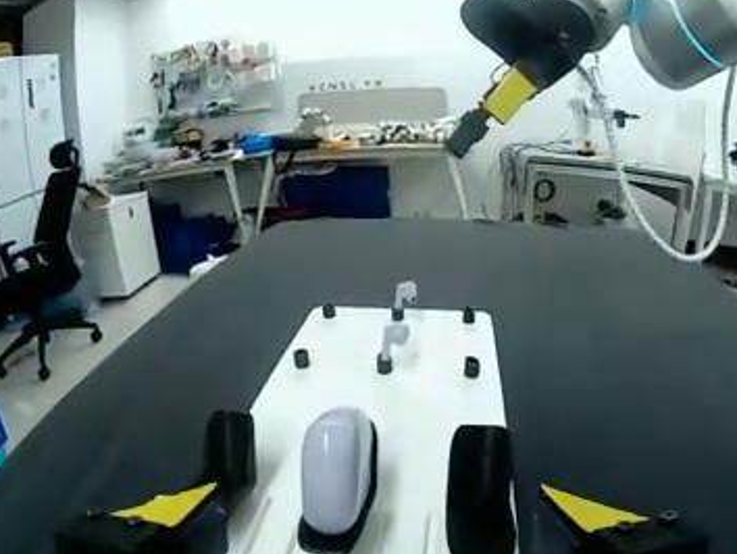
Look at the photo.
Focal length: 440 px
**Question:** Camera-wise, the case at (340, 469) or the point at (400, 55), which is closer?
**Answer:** the case at (340, 469)

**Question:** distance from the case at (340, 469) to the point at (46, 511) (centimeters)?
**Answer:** 19.5 centimeters

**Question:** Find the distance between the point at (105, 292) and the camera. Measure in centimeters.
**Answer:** 247.6 centimeters

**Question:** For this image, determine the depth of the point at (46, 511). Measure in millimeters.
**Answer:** 182 millimeters

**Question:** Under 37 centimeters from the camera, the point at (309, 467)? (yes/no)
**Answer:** yes

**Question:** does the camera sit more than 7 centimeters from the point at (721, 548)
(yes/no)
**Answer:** yes

